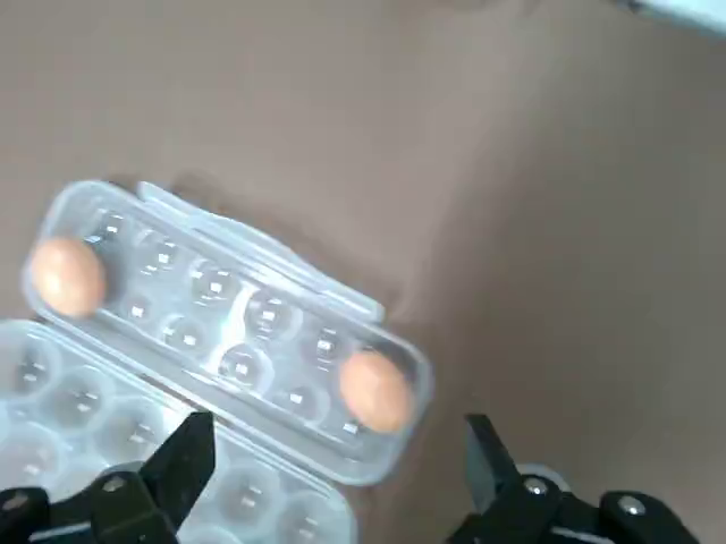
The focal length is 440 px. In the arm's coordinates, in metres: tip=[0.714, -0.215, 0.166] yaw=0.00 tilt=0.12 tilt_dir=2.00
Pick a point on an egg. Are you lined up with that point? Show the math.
Egg: at (66, 271)
Going straight down, the gripper lands at: (368, 343)
Error right in the image ≈ -0.208 m
Error up in the image ≈ 0.053 m
Image right, in the arm's axes = (cos(yaw), sin(yaw)) = (cos(0.00), sin(0.00)) = (1.000, 0.000)
Image up, in the arm's axes = (-sin(yaw), cos(yaw)) = (0.000, 1.000)
Move = error right · image right + error up · image up = -0.208 · (1.000, 0.000) + 0.053 · (0.000, 1.000) = (-0.208, 0.053) m
Target = tip + move = (0.714, -0.215) + (-0.208, 0.053) = (0.506, -0.162) m
Length of the move = √((-0.208)² + 0.053²) = 0.215 m
Lined up (within 0.02 m)? 0.215 ≥ 0.02, so no
